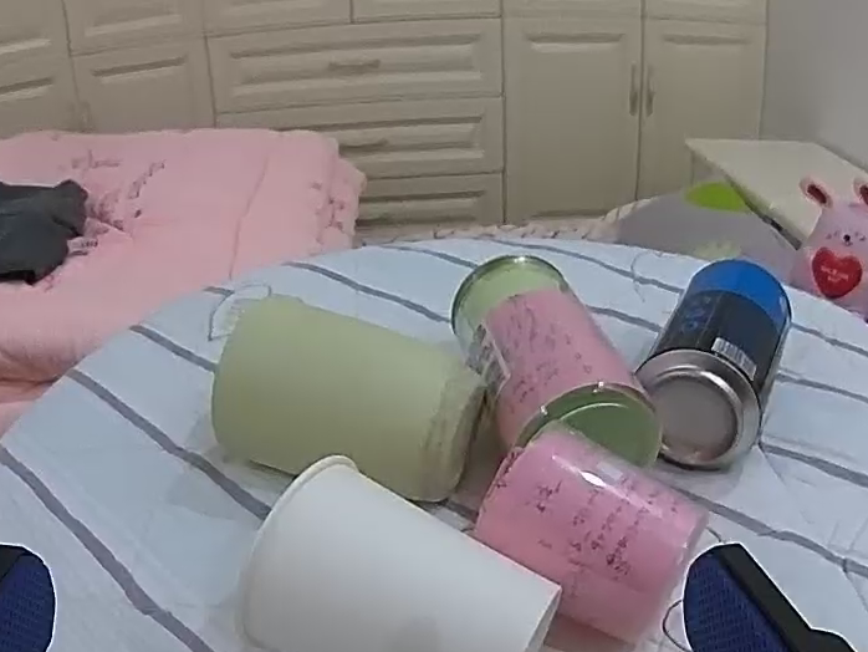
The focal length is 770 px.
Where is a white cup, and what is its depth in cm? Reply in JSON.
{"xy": [356, 581], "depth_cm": 21.9}
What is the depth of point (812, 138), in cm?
170.9
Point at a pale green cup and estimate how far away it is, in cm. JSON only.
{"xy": [307, 385], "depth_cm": 31.8}
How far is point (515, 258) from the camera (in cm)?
40.0
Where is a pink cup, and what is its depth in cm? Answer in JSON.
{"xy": [570, 514], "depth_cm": 24.1}
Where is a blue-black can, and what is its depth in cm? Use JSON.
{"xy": [708, 373], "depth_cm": 31.1}
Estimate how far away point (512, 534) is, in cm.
24.6
